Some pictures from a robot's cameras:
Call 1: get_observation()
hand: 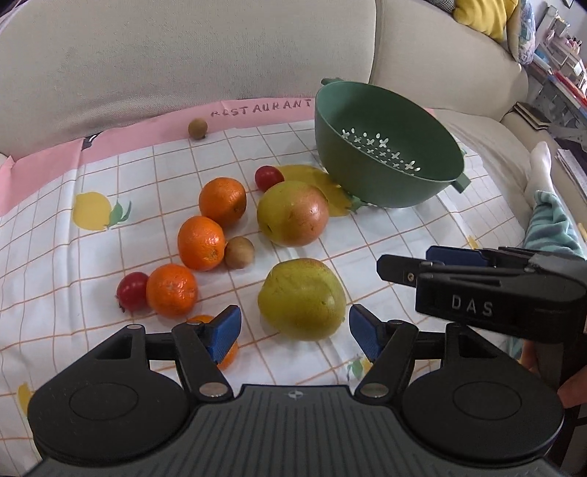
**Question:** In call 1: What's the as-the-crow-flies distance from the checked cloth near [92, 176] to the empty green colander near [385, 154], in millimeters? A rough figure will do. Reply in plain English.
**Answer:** Around 404 millimetres, point to point.

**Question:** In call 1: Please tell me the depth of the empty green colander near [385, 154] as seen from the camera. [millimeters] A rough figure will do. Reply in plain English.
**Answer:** Its depth is about 377 millimetres.

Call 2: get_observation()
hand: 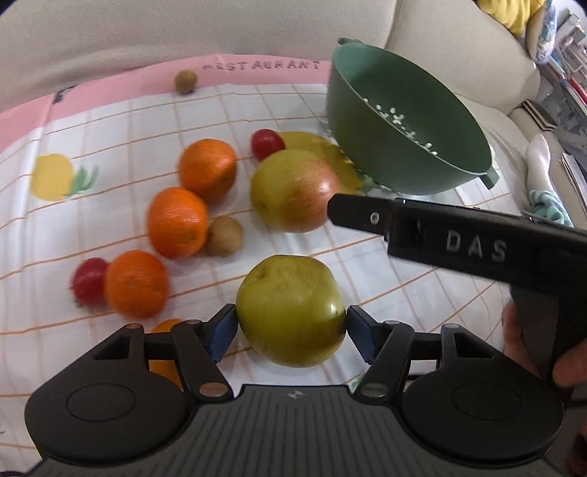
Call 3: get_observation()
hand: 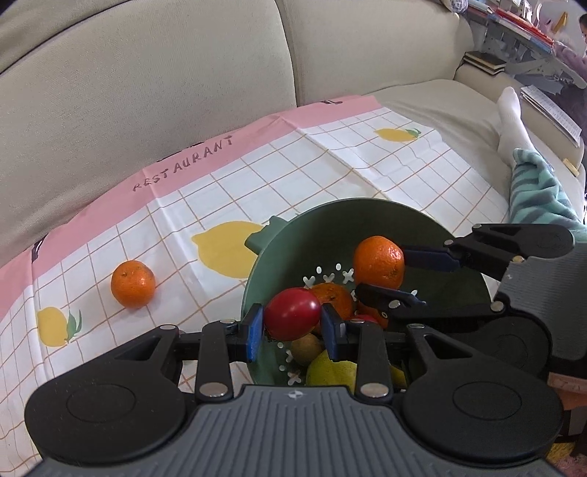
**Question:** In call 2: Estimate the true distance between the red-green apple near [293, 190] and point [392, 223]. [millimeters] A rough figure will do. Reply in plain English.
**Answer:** Close to 87 millimetres.

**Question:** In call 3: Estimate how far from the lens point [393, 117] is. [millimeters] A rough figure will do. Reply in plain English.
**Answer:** I'd estimate 456 millimetres.

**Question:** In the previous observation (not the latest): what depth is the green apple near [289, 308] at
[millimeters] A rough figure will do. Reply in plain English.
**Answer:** Approximately 122 millimetres.

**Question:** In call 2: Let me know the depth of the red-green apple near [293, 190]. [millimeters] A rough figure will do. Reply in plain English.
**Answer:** It's roughly 170 millimetres from the lens.

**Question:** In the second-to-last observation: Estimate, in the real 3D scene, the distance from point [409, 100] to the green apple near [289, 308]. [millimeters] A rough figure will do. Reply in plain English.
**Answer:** That's roughly 324 millimetres.

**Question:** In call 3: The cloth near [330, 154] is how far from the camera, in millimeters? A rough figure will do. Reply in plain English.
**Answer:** That's 360 millimetres.

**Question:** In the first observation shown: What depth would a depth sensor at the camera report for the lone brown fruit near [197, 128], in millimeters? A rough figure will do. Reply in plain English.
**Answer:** It's 312 millimetres away.

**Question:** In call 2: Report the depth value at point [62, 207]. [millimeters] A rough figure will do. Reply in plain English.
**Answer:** The depth is 163 millimetres.

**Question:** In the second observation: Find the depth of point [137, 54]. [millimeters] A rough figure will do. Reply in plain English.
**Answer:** Roughly 259 millimetres from the viewpoint.

